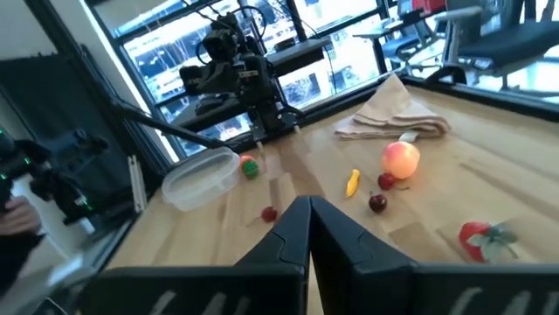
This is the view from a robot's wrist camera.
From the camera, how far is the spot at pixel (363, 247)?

6.6 cm

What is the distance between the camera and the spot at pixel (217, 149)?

70.3 cm

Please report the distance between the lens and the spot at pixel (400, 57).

302.7 cm

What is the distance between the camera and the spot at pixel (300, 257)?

6.2 cm

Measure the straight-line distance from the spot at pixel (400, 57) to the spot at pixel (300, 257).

340.1 cm

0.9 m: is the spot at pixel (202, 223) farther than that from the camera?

No

